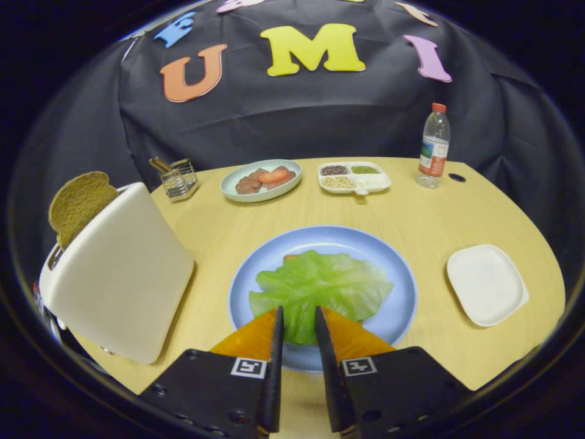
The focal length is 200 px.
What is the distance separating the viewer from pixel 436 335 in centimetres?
12.1

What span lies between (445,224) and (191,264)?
426mm

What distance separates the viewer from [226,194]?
1.358ft

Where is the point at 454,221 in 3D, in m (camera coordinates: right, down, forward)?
(0.297, 0.001, 0.270)

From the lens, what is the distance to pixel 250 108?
592mm

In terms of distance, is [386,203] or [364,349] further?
[386,203]

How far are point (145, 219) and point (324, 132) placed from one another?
642 millimetres

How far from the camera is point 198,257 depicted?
0.941ft

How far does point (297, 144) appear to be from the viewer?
668mm

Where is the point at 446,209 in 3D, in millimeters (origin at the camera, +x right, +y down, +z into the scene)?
(306, -26, 300)

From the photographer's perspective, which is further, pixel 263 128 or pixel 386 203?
pixel 263 128

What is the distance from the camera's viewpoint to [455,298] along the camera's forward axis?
15.2 centimetres

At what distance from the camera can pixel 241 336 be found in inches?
3.63

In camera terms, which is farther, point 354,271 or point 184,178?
point 184,178

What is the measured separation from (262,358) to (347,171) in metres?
0.473

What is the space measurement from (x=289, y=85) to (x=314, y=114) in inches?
6.42

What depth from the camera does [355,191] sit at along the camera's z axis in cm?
36.8
